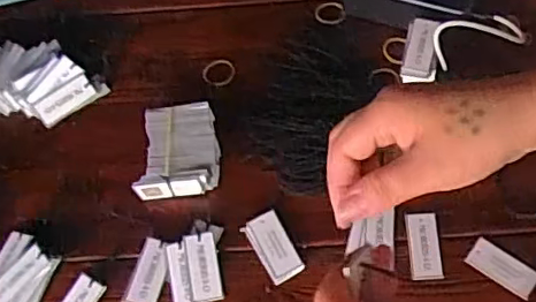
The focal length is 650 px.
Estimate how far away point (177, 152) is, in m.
0.580
